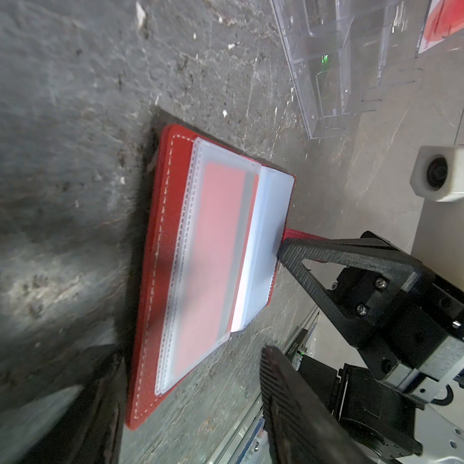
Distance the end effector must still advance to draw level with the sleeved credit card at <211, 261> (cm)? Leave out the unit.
3.5
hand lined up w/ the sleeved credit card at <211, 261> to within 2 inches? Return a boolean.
true
